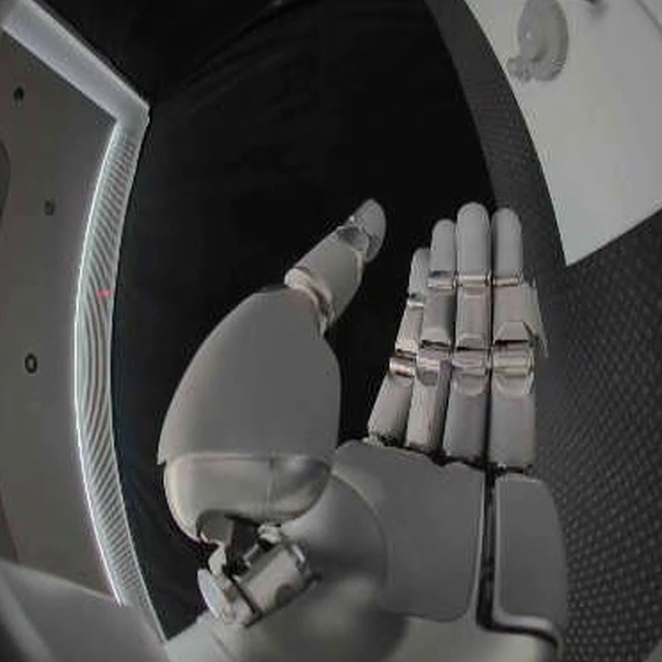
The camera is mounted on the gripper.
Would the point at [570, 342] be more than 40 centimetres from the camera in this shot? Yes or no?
No.

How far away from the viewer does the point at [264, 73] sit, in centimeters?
92.7

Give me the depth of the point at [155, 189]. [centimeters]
116.9

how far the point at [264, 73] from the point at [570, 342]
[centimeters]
141.1

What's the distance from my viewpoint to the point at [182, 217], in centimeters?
100.1

